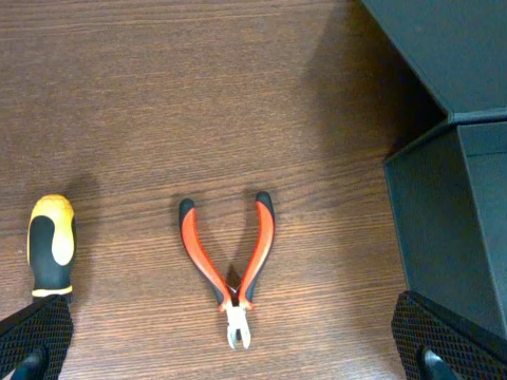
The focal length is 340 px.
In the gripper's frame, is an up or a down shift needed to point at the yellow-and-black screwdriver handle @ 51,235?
down
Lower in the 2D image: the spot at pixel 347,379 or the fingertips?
the spot at pixel 347,379
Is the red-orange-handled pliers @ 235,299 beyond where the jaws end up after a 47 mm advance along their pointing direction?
yes
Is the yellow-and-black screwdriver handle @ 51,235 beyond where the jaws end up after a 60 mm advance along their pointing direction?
yes
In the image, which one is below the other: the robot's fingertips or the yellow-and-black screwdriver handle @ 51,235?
the robot's fingertips
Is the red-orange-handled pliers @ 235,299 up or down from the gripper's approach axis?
down
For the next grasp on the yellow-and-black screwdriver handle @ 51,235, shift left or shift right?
left
